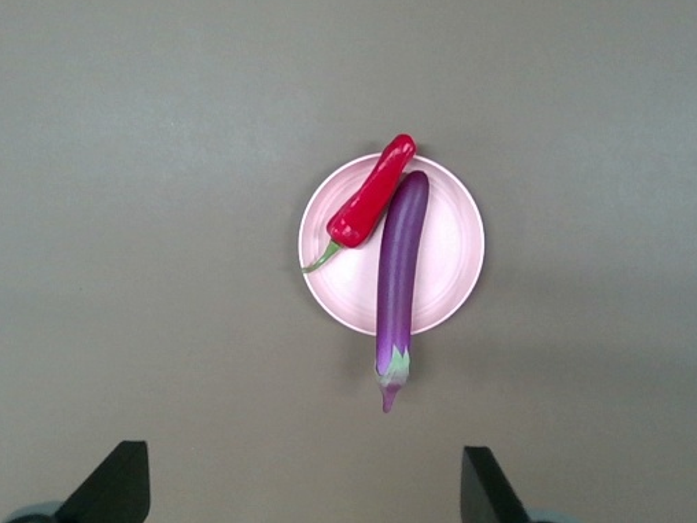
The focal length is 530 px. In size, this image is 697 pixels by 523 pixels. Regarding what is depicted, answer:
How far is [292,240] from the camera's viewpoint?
1.975 ft

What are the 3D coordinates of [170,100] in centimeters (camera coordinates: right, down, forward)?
(-19.7, -17.7, 58.8)

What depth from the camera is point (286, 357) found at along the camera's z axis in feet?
2.031

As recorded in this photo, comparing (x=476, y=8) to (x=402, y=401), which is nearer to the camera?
(x=476, y=8)

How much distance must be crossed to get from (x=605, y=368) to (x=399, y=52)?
16.50 inches

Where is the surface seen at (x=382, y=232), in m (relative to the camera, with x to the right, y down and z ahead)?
(0.037, -0.031, 0.589)

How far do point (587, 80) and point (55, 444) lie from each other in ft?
2.461

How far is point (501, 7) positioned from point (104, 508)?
588 mm

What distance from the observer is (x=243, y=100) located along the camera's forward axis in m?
0.585

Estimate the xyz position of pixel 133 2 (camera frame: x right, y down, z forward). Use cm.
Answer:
(-23.3, -28.1, 57.6)

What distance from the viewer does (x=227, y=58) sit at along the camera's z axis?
58.0 centimetres

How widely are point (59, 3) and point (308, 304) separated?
42.9 centimetres

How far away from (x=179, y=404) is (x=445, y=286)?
1.134 ft

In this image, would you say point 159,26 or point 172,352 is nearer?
point 159,26

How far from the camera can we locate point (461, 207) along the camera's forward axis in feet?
1.895

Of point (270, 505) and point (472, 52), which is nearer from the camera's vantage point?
point (472, 52)

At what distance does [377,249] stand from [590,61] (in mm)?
298

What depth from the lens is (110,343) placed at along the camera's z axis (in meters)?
0.626

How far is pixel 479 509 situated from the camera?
0.130 m

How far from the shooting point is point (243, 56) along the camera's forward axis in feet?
1.900

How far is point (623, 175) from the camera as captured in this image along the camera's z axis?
57.7 centimetres
